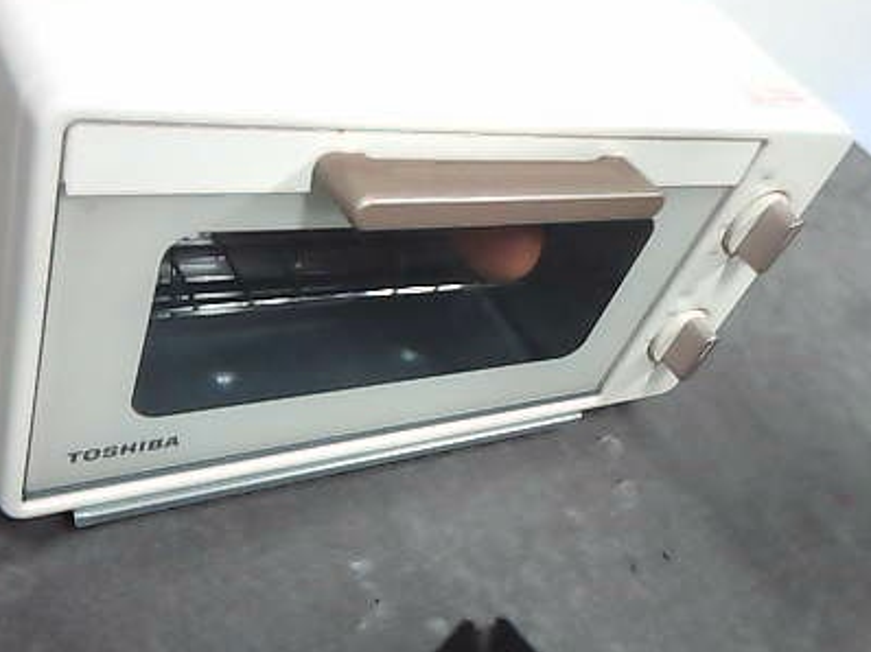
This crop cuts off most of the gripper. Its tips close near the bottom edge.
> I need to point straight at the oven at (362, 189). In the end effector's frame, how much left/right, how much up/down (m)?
left: 0.039 m, up: 0.028 m
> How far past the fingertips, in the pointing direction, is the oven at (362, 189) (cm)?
20.1 cm
